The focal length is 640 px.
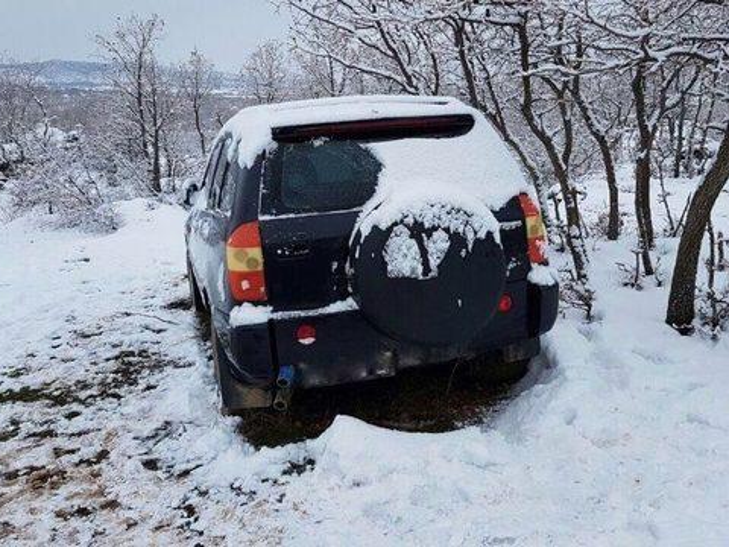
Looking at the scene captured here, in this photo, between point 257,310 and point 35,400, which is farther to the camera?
point 35,400

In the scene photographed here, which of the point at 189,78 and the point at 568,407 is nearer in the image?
the point at 568,407

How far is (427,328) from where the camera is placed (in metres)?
3.39

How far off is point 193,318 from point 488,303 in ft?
14.5

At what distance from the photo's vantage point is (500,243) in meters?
3.45

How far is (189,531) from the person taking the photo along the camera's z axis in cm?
315

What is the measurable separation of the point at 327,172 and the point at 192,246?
2.86 m

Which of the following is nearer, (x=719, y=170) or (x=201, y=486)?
(x=201, y=486)

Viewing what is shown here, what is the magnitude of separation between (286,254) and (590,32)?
3.83 metres

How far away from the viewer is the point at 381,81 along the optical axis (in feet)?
37.1

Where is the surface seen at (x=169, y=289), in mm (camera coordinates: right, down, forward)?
(-2602, 213, 8676)

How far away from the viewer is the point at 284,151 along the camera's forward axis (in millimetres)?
3490

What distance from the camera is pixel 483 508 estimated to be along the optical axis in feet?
9.81

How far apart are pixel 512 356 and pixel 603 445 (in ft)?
2.48

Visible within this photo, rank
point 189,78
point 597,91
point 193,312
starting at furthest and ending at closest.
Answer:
point 189,78
point 597,91
point 193,312

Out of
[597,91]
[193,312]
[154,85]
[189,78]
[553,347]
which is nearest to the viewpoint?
[553,347]

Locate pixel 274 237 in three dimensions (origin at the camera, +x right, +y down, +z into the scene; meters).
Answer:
(-0.47, -0.19, 3.36)

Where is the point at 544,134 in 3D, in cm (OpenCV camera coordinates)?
(197, -152, 694)

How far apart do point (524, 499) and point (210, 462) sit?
1.82 meters

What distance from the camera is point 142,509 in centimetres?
339

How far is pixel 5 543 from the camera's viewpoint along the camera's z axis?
10.6 ft

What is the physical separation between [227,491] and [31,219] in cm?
2086

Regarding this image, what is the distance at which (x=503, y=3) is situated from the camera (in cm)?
542
